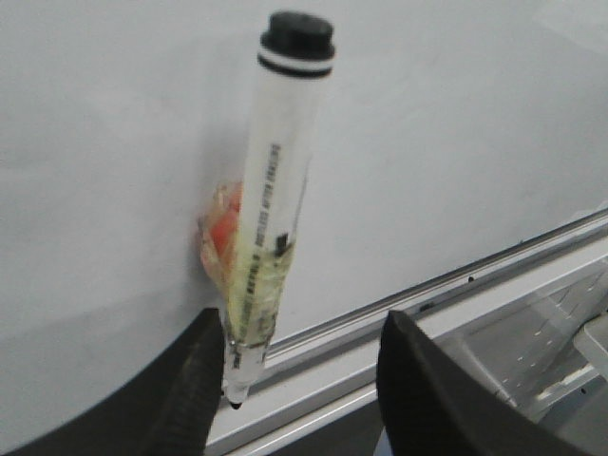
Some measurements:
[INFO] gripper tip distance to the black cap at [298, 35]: 2.8 in
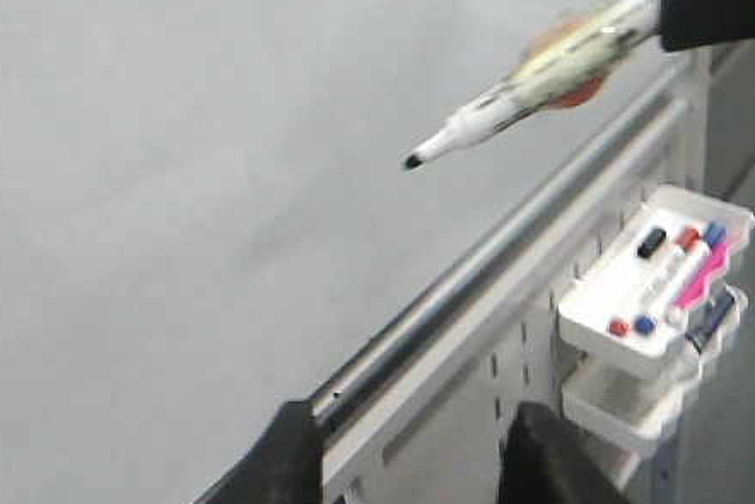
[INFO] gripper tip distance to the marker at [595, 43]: 7.1 in
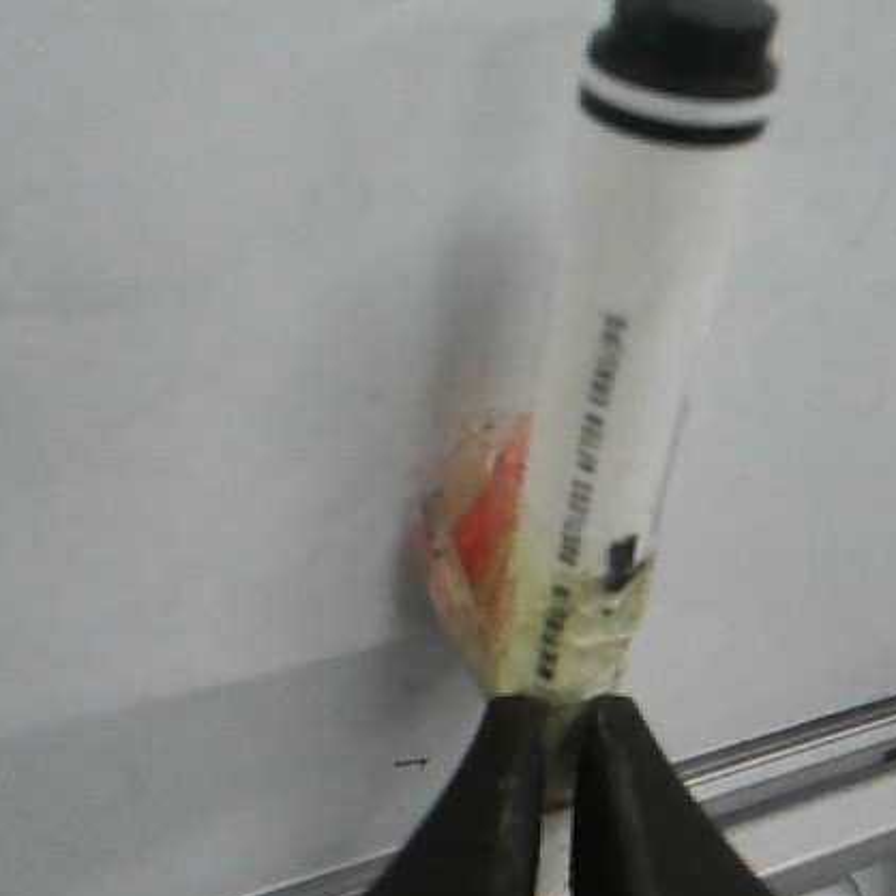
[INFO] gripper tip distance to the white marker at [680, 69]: 2.9 in
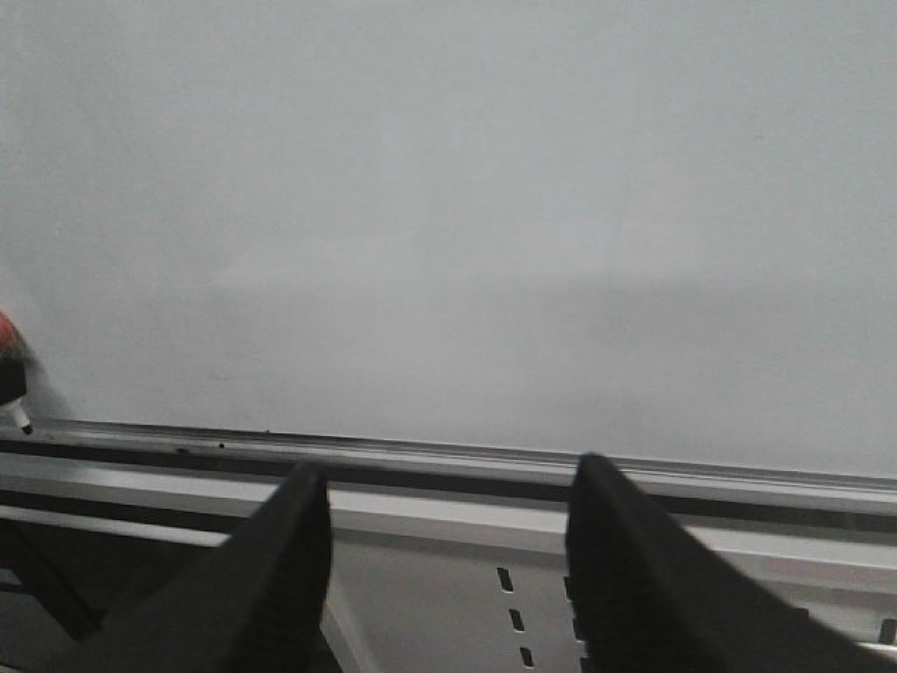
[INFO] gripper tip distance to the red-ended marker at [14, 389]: 15.0 in
